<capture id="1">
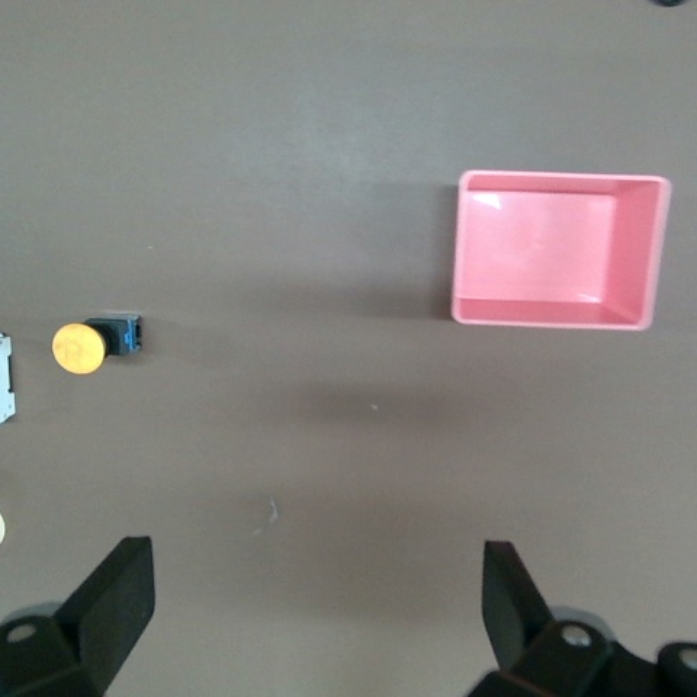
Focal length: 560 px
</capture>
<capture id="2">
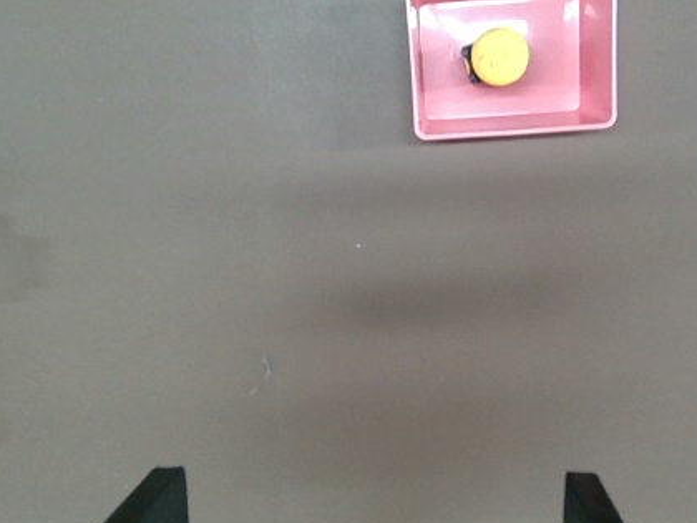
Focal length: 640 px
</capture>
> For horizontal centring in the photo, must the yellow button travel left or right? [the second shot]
Left.
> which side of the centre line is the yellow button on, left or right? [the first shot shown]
Left.
